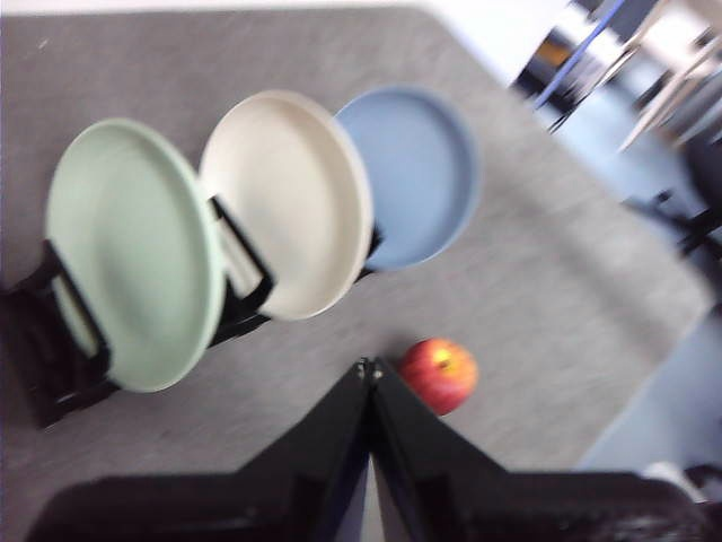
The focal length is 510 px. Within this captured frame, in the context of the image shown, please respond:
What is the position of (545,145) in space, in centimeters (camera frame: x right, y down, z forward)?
(30.2, -21.7, 88.3)

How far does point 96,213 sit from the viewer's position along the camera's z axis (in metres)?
0.416

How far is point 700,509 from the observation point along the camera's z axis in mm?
54

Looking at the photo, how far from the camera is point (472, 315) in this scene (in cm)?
61.4

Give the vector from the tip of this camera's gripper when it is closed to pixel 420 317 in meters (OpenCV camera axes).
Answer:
(0.058, 0.026, 0.449)

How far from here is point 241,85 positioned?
0.677m

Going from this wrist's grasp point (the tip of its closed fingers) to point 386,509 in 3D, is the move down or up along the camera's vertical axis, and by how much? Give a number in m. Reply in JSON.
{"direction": "down", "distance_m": 0.021}

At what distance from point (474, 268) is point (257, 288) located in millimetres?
310

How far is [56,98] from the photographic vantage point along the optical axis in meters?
0.553

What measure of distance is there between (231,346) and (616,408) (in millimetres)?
461

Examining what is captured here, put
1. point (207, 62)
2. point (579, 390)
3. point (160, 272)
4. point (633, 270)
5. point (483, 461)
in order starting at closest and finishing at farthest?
point (483, 461), point (160, 272), point (579, 390), point (207, 62), point (633, 270)

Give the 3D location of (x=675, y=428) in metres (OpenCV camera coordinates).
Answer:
(0.981, 0.504, 1.652)

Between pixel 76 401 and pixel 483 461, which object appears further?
pixel 76 401

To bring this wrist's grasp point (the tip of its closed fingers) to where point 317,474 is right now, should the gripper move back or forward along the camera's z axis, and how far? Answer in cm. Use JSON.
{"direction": "back", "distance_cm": 5.7}

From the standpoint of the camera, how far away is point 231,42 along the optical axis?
2.354 ft

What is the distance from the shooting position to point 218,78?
0.667 m

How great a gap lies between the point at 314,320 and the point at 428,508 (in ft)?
1.525

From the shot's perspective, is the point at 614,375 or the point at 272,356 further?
the point at 614,375

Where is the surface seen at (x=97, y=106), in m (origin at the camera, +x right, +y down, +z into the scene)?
(-0.300, -0.182, 0.568)

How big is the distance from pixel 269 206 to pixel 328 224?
0.078 meters

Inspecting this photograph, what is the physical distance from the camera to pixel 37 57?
574 mm

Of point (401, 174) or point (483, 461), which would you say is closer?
point (483, 461)

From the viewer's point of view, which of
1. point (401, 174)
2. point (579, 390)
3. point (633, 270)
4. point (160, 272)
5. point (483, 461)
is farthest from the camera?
point (633, 270)

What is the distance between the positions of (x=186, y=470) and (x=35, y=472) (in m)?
0.105

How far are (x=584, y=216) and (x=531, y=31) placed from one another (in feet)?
2.188

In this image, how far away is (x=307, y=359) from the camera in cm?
49.9

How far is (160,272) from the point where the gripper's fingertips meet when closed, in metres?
0.299
